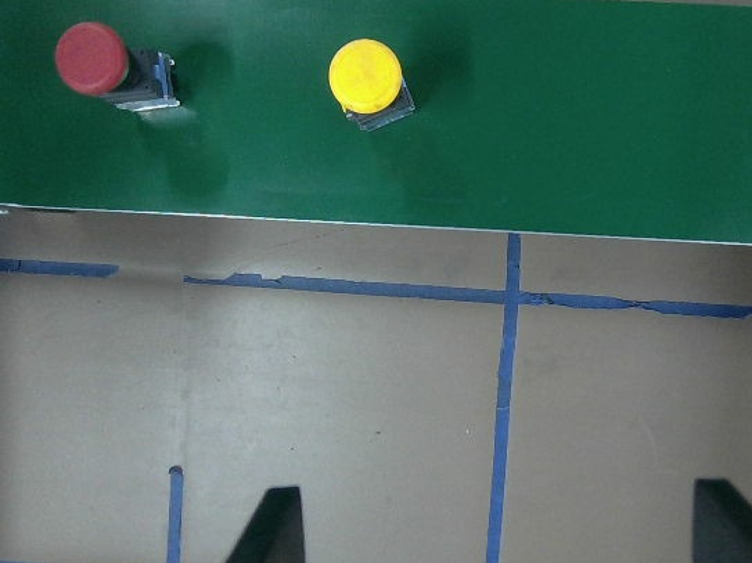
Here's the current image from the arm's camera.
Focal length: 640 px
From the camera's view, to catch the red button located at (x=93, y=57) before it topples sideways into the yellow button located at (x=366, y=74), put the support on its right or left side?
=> right
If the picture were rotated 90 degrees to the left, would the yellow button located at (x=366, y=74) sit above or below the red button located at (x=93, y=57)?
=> above
